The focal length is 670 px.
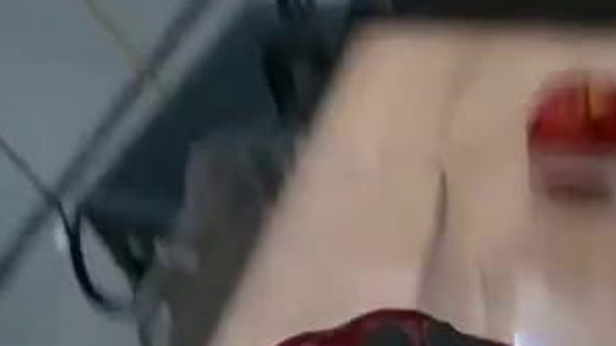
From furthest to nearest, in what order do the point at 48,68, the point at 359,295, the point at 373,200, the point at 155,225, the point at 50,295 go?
the point at 48,68
the point at 50,295
the point at 155,225
the point at 373,200
the point at 359,295

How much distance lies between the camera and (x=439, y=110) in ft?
2.001

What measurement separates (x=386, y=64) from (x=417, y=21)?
7.8 centimetres

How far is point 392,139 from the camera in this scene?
593mm

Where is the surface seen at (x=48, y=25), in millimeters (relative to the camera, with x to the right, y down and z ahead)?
(-1005, -565, 2750)

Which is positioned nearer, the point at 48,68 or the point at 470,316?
the point at 470,316

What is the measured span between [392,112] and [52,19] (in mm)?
2465

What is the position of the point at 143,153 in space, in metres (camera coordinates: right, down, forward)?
(-0.256, -0.028, 1.076)

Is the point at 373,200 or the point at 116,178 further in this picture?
the point at 116,178

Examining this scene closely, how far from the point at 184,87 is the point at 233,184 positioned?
2.120 ft

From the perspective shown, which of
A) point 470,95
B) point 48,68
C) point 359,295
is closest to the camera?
point 359,295

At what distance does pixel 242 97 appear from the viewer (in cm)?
111.7

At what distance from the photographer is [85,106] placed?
2.295 m

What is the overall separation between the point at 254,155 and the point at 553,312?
283mm

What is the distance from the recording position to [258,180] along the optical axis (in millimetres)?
565

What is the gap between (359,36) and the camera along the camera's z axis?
719 mm

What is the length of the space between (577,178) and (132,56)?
215.9 centimetres

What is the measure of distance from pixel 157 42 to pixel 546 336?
224.4cm

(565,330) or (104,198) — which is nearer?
(565,330)

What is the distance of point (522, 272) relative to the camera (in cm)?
46.2

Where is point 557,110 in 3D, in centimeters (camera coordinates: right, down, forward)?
(18.0, -4.5, 47.7)

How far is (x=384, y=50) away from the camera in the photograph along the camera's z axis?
2.277 ft

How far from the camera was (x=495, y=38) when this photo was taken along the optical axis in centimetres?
67.2
